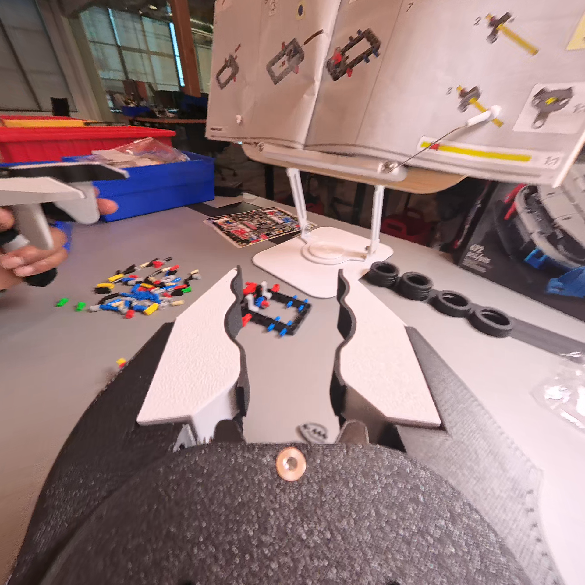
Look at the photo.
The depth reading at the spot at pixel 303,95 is 30cm.
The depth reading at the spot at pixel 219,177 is 392cm.
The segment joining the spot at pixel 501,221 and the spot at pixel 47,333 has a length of 60cm.
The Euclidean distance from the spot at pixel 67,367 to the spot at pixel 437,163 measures 41cm.
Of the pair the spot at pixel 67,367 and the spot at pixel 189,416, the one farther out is the spot at pixel 67,367.
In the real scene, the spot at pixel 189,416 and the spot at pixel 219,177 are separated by 444cm, point to point.
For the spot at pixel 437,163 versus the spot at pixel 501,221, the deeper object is the spot at pixel 501,221.
